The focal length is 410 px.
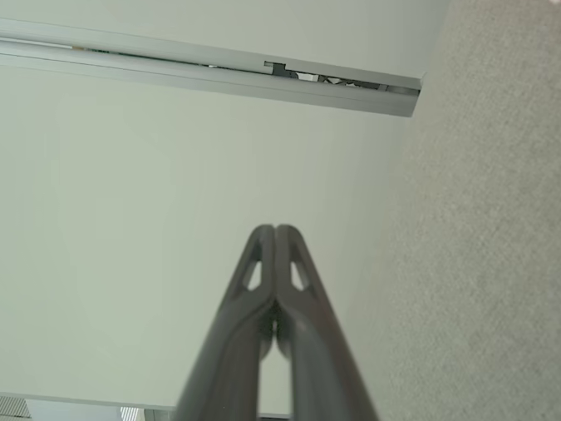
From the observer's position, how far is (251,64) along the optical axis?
2.124 feet

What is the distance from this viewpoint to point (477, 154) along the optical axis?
25.1 cm

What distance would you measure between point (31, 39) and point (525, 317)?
73.0 cm

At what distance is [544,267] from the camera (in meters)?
0.18

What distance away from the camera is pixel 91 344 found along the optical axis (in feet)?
3.36

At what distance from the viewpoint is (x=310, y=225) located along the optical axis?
817mm

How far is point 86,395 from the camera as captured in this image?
114.1cm

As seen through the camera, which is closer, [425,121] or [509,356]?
[509,356]

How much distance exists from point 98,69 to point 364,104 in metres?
0.43

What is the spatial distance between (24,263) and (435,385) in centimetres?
88.1

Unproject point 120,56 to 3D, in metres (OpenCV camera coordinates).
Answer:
(-0.251, -0.242, 0.641)

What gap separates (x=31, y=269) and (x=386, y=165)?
0.77 meters

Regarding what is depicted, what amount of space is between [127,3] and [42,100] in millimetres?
218

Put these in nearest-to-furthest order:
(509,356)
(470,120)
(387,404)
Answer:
1. (509,356)
2. (470,120)
3. (387,404)

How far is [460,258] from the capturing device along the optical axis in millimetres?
255

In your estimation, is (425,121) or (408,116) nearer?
(425,121)

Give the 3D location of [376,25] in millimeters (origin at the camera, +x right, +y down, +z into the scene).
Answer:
(145, -280, 617)

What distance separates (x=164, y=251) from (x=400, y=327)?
2.033 feet

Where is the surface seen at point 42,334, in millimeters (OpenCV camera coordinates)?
(-588, 304, 996)

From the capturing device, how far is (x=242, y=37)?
0.62 m

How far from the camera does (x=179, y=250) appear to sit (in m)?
0.85

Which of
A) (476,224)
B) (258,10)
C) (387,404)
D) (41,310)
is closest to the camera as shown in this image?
(476,224)
